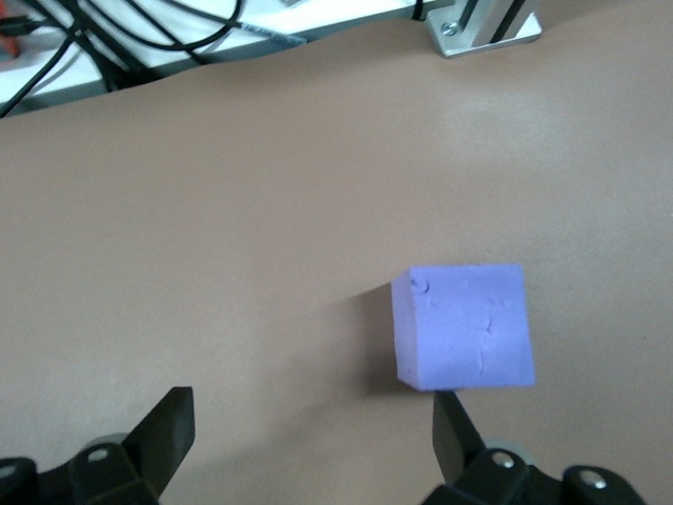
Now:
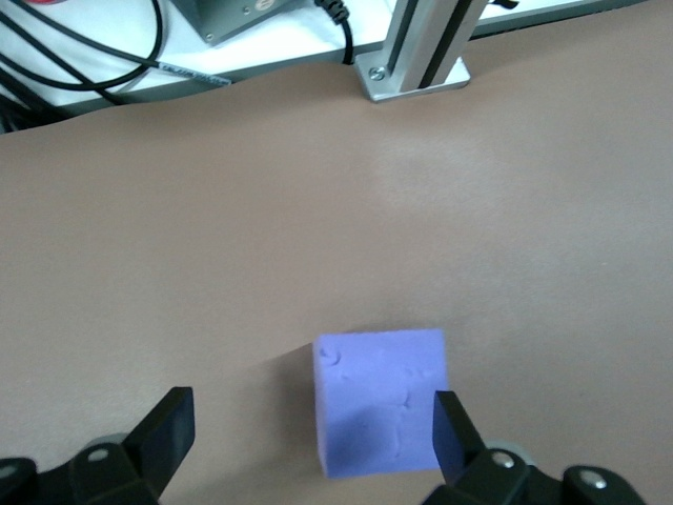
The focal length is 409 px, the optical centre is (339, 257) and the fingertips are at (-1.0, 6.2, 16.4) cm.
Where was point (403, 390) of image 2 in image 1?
[486, 317]
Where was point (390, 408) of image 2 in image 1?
[474, 332]
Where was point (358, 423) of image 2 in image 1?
[446, 344]
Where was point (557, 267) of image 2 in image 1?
[624, 218]
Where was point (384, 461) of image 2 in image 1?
[469, 377]
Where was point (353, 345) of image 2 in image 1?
[441, 276]
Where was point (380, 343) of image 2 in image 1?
[465, 275]
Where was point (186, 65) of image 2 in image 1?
[266, 25]
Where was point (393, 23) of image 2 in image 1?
out of view
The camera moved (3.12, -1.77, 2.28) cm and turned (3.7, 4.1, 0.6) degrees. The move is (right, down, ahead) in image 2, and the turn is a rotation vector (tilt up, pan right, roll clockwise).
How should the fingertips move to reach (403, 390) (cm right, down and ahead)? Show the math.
Same point in image 1: (486, 317)
Lens distortion: small
Without the rotation = (486, 317) rotated by (-3.7, -4.1, -0.6) degrees = (456, 341)
Parallax in x = 456 - 403 = 53 px
Pixels from centre = 456 - 339 = 117 px
Depth = (focal length * move right - pixels from centre * move ahead) / parallax = (409 * 3.12 - 117 * 2.28) / 53 = (1276.08 - 266.76) / 53 = 1009.32 / 53 = 19.0 cm
Right of the camera = (x - centre x) * depth / focal length = (403 - 339) * 19.0 / 409 = 3.0 cm
Down from the camera = (y - centre y) * depth / focal length = (390 - 257) * 19.0 / 409 = 6.2 cm
Offset = (right, down, depth) - fingertips = (3.0, 6.2, 19.0) - (-1.0, 6.2, 16.4) = (4.0, 0.0, 2.6) cm
Between the fingers? no
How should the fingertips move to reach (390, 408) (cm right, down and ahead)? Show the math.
Same point in image 1: (474, 332)
Lens distortion: small
Without the rotation = (474, 332) rotated by (-3.7, -4.1, -0.6) degrees = (445, 357)
Parallax in x = 445 - 390 = 55 px
Pixels from centre = 445 - 339 = 106 px
Depth = (focal length * move right - pixels from centre * move ahead) / parallax = (409 * 3.12 - 106 * 2.28) / 55 = (1276.08 - 241.68) / 55 = 1034.4 / 55 = 18.8 cm
Right of the camera = (x - centre x) * depth / focal length = (390 - 339) * 18.8 / 409 = 2.3 cm
Down from the camera = (y - centre y) * depth / focal length = (408 - 257) * 18.8 / 409 = 6.9 cm
Offset = (right, down, depth) - fingertips = (2.3, 6.9, 18.8) - (-1.0, 6.2, 16.4) = (3.3, 0.7, 2.4) cm
Between the fingers? no
